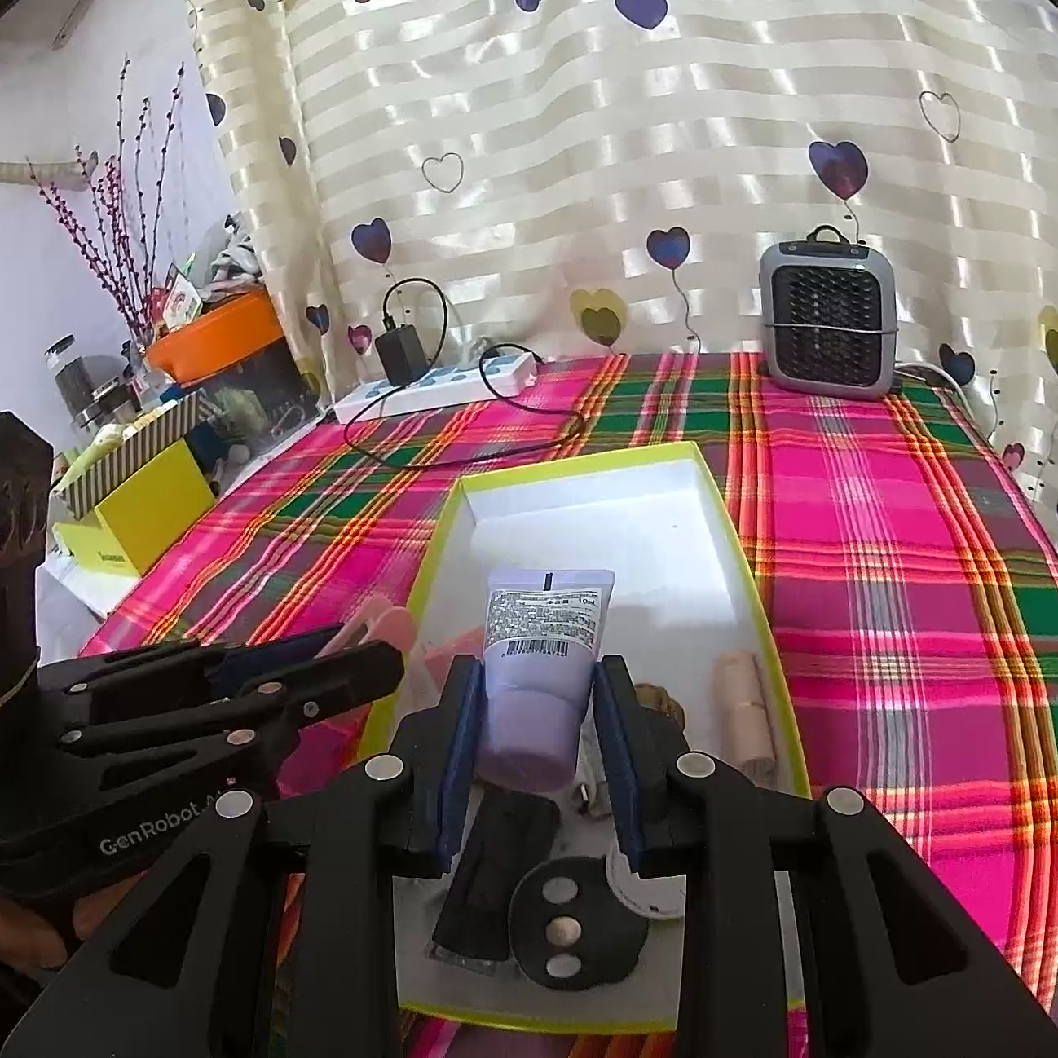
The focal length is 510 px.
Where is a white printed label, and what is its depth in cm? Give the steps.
Position in the image: (544, 617)
Edge pixels: (487, 615), (598, 619)
Size in the image = sqrt((598 - 487)^2 + (619 - 615)^2) = 111 px
Actual size ≈ 3.0 cm
Depth = focal length * actual size / size in the image = 510 * 3.0 / 111 = 13.8 cm
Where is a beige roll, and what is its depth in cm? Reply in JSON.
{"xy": [743, 716], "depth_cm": 16.1}
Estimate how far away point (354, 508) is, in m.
0.40
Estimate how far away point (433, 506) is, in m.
0.36
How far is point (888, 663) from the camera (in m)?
0.17
